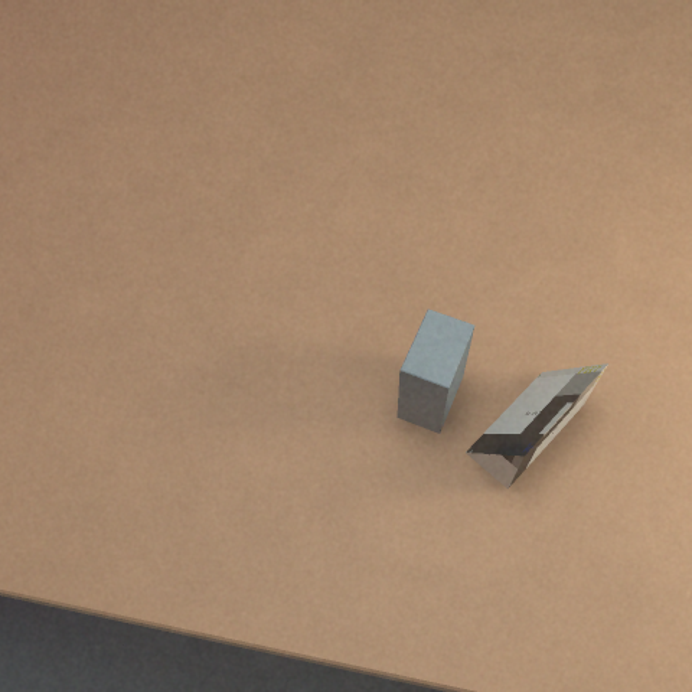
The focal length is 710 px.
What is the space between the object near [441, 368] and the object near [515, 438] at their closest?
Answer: 2.5 cm.
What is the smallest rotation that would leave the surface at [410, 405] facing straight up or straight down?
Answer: 90°.
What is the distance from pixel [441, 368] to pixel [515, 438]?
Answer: 7.9 cm.
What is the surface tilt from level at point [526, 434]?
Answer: 59°.
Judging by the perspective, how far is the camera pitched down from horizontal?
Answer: 61°.
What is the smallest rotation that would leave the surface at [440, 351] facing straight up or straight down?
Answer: 0°.
